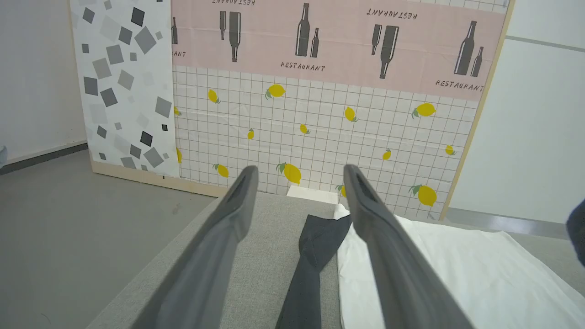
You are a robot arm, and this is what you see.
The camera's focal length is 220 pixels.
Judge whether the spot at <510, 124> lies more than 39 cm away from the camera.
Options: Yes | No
Yes

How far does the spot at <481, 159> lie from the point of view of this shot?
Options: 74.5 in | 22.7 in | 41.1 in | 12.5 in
41.1 in

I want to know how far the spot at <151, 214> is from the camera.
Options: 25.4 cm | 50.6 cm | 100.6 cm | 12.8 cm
100.6 cm

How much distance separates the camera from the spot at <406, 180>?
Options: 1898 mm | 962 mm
962 mm

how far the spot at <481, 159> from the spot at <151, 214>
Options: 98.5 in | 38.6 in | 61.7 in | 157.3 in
61.7 in

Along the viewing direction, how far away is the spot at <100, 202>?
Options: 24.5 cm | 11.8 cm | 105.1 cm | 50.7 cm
105.1 cm

